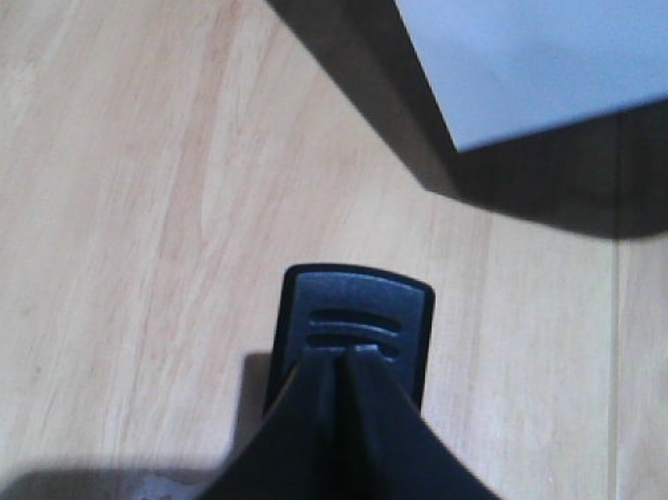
depth of the paper seen at (566, 33)	7.2 in
depth of the stapler seen at (356, 318)	4.9 in
depth of the desk seen at (129, 206)	9.0 in
depth of the spot at pixel (187, 468)	7.9 in
depth of the spot at pixel (230, 289)	8.7 in
depth of the spot at pixel (169, 227)	8.9 in
which farther the spot at pixel (121, 472) or the spot at pixel (413, 467)	The spot at pixel (121, 472)
